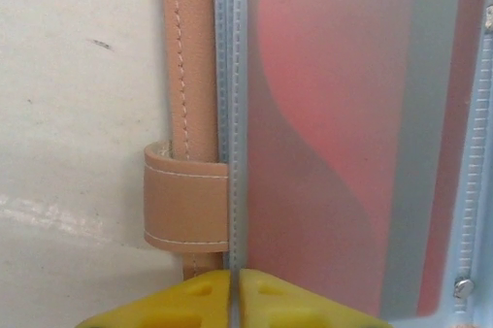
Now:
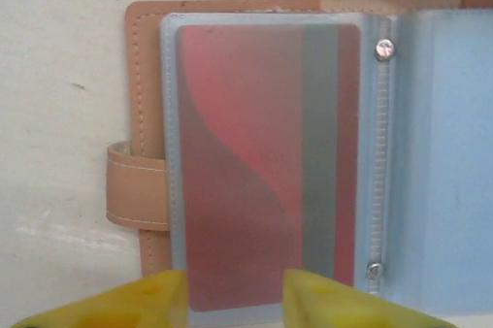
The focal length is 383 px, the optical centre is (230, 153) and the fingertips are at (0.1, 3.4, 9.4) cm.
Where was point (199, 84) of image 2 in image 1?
[275, 55]
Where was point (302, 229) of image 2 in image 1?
[388, 240]
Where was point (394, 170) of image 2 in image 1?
out of view
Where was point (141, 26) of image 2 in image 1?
out of view
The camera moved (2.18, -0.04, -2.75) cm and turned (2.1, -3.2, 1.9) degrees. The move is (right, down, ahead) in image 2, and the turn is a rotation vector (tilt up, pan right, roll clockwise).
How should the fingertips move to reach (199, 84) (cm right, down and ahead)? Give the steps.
Same point in image 1: (275, 55)
Lens distortion: small
With the camera's turn undone = (275, 55) rotated by (-2.1, 3.2, -1.9) degrees = (293, 67)
Disparity in x = 293 - 199 = 94 px
Pixels from centre = 293 - 230 = 63 px
Depth = (focal length * move right - pixels from centre * move ahead) / disparity = (383 * 2.18 - 63 * (-2.75)) / 94 = (834.94 - (-173.25)) / 94 = 1008.19 / 94 = 10.7 cm
Right of the camera = (x - centre x) * depth / focal length = (199 - 230) * 10.7 / 383 = -0.9 cm
Down from the camera = (y - centre y) * depth / focal length = (84 - 153) * 10.7 / 383 = -1.9 cm
From the fingertips = (right, down, depth) - fingertips = (-0.9, -1.9, 10.7) - (0.1, 3.4, 9.4) = (-1.0, -5.3, 1.3) cm
If I closed now, would that point be between the fingertips? no
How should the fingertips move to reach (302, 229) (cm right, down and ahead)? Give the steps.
Same point in image 1: (388, 240)
Lens distortion: small
With the camera's turn undone = (388, 240) rotated by (-2.1, 3.2, -1.9) degrees = (418, 251)
Disparity in x = 418 - 302 = 116 px
Pixels from centre = 418 - 230 = 188 px
Depth = (focal length * move right - pixels from centre * move ahead) / disparity = (383 * 2.18 - 188 * (-2.75)) / 116 = (834.94 - (-517)) / 116 = 1351.94 / 116 = 11.7 cm
Right of the camera = (x - centre x) * depth / focal length = (302 - 230) * 11.7 / 383 = 2.2 cm
Down from the camera = (y - centre y) * depth / focal length = (229 - 153) * 11.7 / 383 = 2.3 cm
From the fingertips = (right, down, depth) - fingertips = (2.2, 2.3, 11.7) - (0.1, 3.4, 9.4) = (2.1, -1.1, 2.3) cm
If I closed now, would that point be between the fingertips? no
